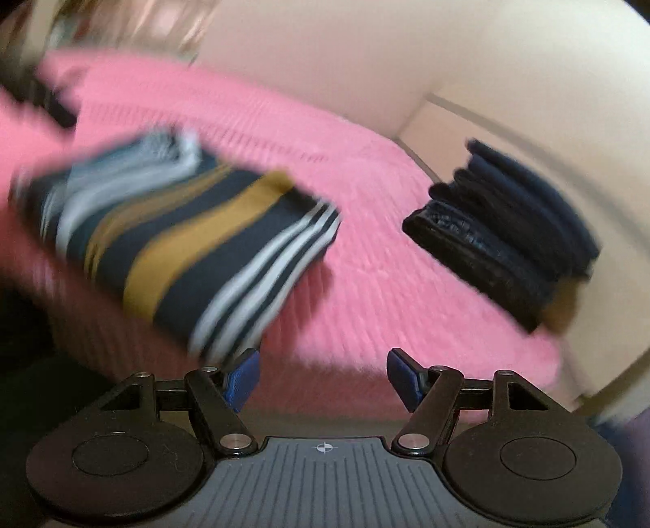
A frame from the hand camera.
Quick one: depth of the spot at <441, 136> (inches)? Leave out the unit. 45.4
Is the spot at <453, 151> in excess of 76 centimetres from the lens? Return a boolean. True
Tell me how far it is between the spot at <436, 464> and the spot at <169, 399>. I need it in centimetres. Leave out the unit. 7.5
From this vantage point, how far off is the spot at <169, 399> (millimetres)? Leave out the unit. 78
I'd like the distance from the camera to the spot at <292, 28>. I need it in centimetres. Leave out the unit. 105.7
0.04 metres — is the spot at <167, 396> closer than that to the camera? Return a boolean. False
